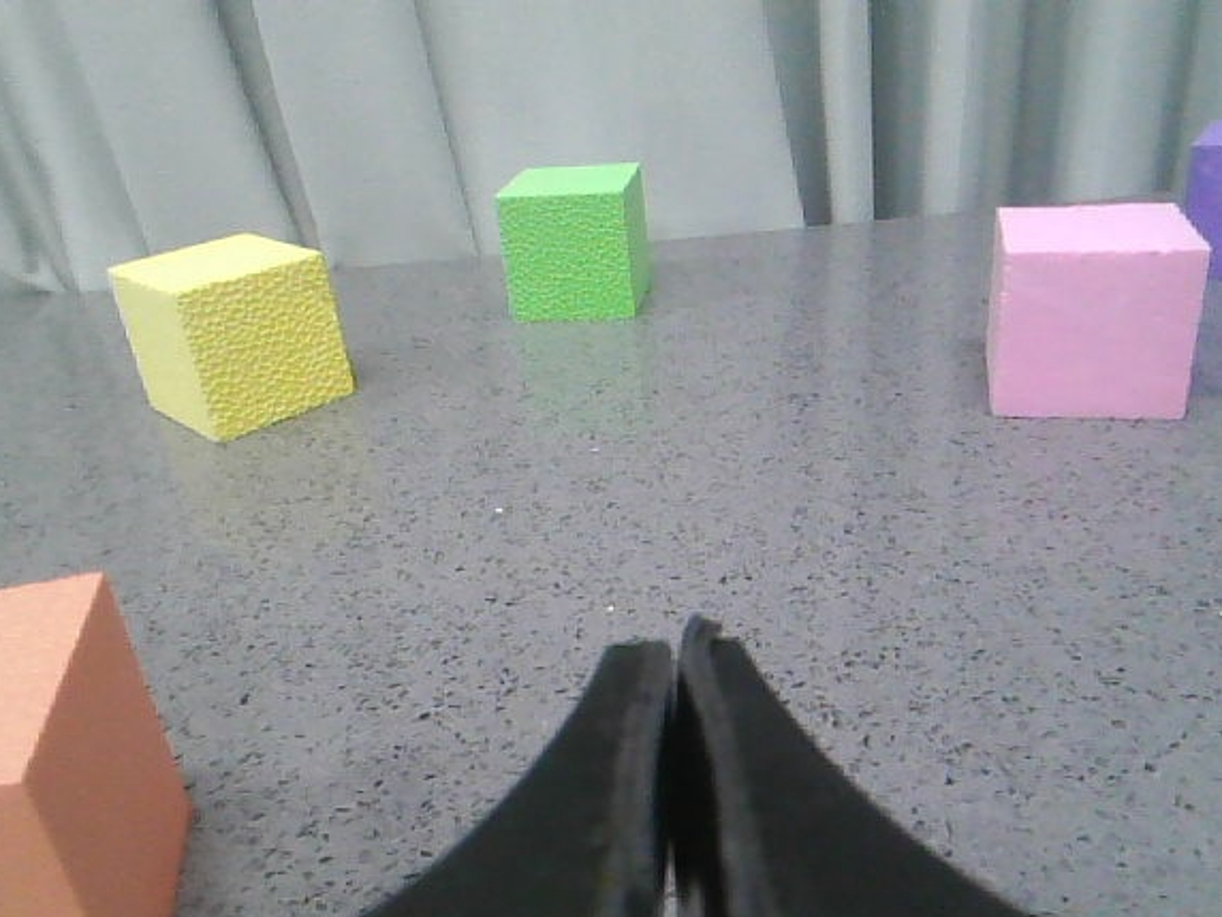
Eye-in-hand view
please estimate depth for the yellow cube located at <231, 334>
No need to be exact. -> Roughly 0.39 meters.
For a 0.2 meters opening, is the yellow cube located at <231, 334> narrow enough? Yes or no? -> Yes.
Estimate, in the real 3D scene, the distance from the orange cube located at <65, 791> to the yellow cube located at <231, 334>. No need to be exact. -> Roughly 0.26 meters.
